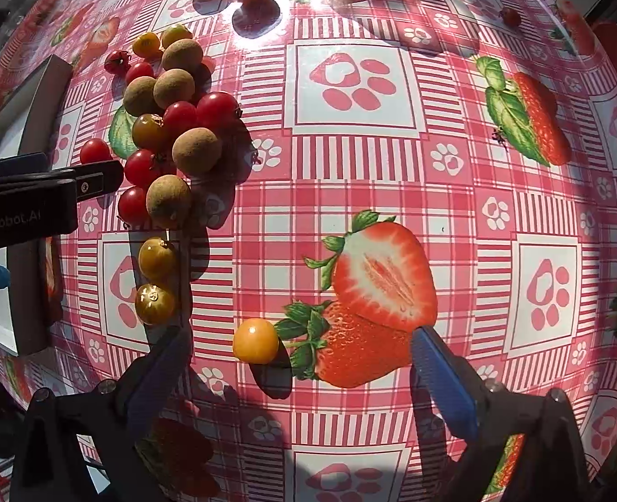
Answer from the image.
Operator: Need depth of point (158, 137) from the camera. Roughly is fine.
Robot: 12 centimeters, roughly.
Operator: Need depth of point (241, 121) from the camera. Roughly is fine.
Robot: 13 centimeters, roughly.
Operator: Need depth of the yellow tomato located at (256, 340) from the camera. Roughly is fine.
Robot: 11 centimeters, roughly.
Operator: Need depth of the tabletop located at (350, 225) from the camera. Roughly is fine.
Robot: 13 centimeters, roughly.
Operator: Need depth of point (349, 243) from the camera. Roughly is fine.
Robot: 13 centimeters, roughly.
